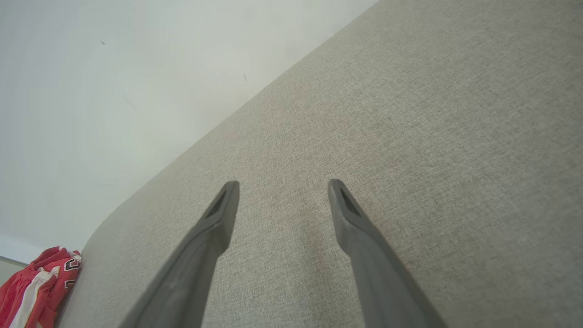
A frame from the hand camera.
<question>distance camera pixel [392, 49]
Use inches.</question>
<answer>8.4 inches</answer>
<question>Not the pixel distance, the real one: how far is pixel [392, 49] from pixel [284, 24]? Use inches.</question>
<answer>13.4 inches</answer>
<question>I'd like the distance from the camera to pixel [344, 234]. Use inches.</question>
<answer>3.4 inches</answer>
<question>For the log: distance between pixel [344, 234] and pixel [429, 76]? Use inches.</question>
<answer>6.1 inches</answer>
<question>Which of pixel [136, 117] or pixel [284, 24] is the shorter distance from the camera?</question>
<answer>Pixel [284, 24]</answer>
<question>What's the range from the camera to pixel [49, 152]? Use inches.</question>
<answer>23.6 inches</answer>
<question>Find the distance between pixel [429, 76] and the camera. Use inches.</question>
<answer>6.6 inches</answer>
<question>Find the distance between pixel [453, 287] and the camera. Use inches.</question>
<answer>4.0 inches</answer>
